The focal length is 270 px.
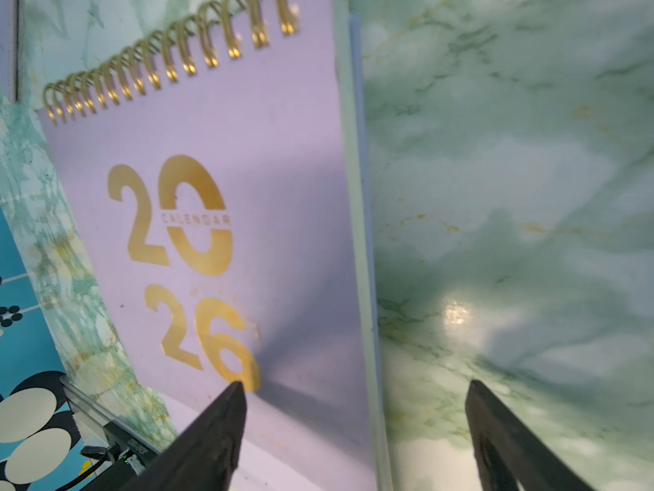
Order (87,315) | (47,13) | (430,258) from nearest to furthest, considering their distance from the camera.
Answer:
1. (430,258)
2. (47,13)
3. (87,315)

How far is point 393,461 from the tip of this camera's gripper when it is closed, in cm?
7.4

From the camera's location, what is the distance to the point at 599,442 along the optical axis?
8.6cm

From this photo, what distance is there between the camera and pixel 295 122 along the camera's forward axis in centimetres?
8.2

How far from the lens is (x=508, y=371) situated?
97 mm

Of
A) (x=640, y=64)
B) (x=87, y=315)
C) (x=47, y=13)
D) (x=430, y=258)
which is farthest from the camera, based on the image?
(x=87, y=315)

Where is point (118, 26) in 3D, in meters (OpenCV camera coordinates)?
(-0.127, -0.125, 0.177)

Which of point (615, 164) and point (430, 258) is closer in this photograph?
point (615, 164)

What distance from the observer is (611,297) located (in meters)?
0.076

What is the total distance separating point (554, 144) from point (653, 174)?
0.024 meters

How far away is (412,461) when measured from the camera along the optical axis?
0.433ft

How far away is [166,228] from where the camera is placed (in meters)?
0.112

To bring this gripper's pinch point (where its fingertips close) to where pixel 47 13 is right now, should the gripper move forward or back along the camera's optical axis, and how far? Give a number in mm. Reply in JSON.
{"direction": "forward", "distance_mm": 128}

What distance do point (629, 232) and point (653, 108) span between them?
0.030 metres

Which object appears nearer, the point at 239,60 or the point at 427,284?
the point at 239,60

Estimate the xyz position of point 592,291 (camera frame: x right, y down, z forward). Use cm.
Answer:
(8.2, 1.3, 7.8)

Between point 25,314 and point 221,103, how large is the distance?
653 millimetres

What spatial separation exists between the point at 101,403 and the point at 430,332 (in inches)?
20.70

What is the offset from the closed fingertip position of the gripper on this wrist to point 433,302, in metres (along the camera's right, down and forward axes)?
(0.035, -0.028, 0.011)

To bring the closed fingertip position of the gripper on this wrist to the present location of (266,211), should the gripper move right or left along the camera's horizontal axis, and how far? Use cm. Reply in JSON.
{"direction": "left", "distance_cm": 2.8}

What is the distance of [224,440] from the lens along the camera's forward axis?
0.311ft

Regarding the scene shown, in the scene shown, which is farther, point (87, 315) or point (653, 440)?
point (87, 315)

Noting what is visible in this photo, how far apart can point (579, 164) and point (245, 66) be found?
0.097 meters

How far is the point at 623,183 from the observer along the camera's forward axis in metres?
0.069

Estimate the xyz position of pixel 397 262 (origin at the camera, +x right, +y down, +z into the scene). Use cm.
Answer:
(3.0, 0.7, 11.1)

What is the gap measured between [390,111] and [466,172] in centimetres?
3.4

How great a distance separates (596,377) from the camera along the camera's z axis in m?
0.082
